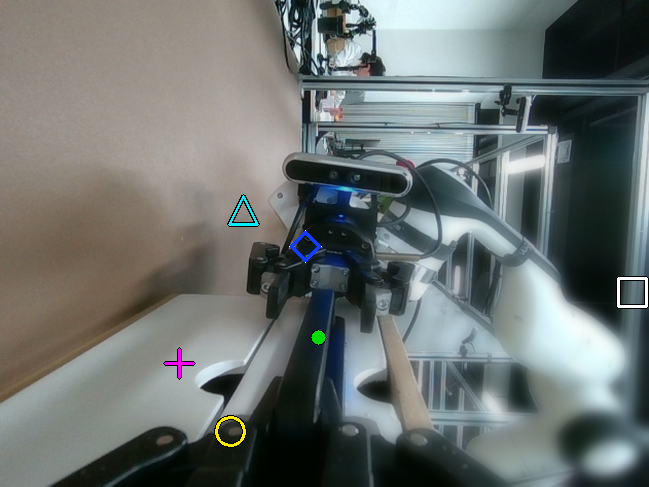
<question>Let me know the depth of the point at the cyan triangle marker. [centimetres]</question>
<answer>65.7</answer>
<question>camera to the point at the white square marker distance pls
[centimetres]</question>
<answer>130.7</answer>
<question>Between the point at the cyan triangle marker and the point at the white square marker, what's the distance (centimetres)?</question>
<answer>134.5</answer>
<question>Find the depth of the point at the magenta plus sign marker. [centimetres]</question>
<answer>23.4</answer>
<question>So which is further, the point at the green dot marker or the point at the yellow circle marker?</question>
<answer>point at the green dot marker</answer>
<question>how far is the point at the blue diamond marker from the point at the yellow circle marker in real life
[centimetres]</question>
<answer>22.5</answer>
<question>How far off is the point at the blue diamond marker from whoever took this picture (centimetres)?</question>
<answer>33.4</answer>
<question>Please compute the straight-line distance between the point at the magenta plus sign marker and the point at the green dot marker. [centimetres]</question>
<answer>10.8</answer>
